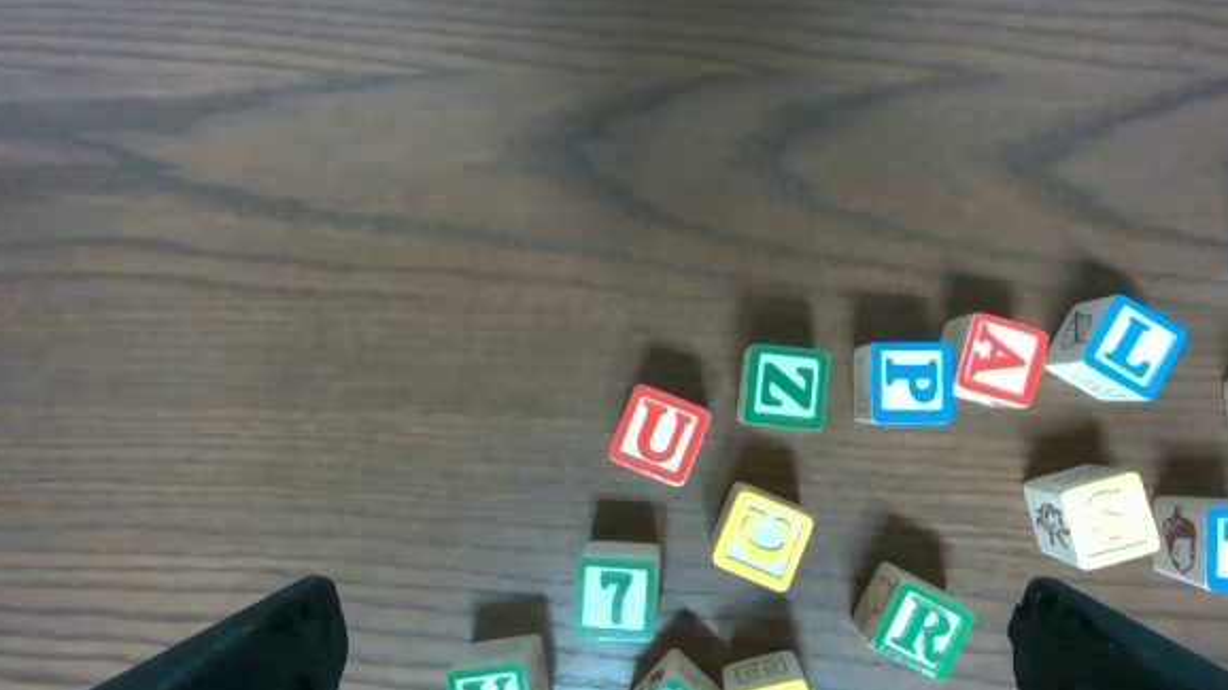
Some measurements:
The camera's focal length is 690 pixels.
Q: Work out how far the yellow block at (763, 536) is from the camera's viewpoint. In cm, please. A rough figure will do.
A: approximately 25 cm
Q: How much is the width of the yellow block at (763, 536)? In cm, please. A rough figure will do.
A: approximately 3 cm
